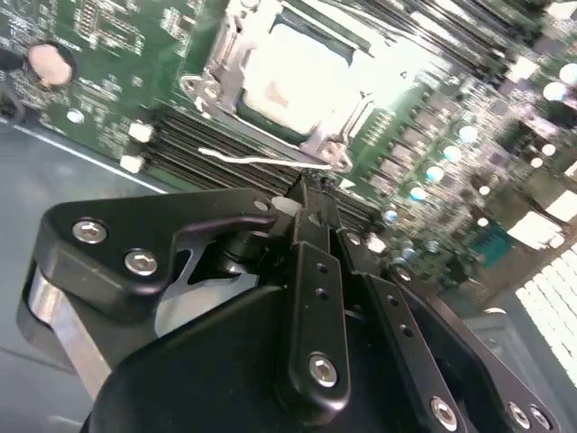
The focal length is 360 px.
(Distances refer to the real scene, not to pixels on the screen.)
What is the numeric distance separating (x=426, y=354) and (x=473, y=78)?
15.1 cm

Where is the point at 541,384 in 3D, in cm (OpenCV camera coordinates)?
(11.8, 7.9, 16.4)

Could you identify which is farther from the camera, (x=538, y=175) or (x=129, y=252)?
(x=538, y=175)

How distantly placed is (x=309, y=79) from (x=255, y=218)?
0.10 m

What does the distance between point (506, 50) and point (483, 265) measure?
0.13 m

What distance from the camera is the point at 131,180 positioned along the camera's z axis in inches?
8.24

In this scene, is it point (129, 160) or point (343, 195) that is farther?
point (343, 195)

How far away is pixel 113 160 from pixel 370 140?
0.493 ft

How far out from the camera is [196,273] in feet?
0.34

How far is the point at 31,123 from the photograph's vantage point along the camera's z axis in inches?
7.88

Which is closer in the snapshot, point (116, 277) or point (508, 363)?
point (116, 277)

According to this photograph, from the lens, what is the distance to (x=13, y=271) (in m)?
0.29

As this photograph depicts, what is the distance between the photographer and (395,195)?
215 mm

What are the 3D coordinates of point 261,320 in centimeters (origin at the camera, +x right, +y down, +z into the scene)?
(-0.6, 2.3, 7.6)

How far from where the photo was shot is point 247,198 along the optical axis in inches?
4.32

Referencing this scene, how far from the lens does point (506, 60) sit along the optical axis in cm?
16.0

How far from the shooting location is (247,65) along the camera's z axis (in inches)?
6.78

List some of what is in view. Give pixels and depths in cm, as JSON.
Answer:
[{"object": "thin silvery locking lever", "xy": [271, 161], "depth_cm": 20.6}, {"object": "cpu cover", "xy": [326, 134], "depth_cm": 19.0}]
